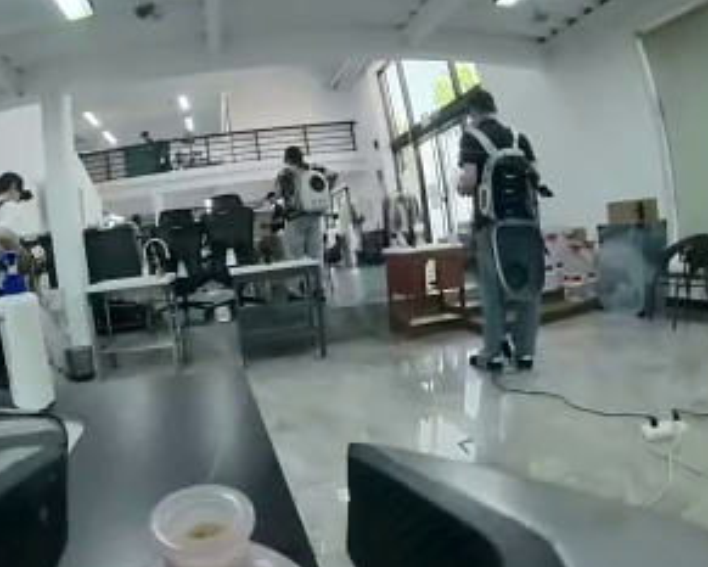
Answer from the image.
whats closer to the camera pixel <293, 232> or pixel <222, 164> -> pixel <293, 232>
Compute the depth of pixel <429, 322> in camera coordinates. Answer in centimeters. Number only. -> 365
What's the depth of pixel <122, 64> in this frame (centimeters)? Number only. -> 265
Find out if pixel <254, 105> is farther than 300 centimetres from the camera
Answer yes or no. -> Yes
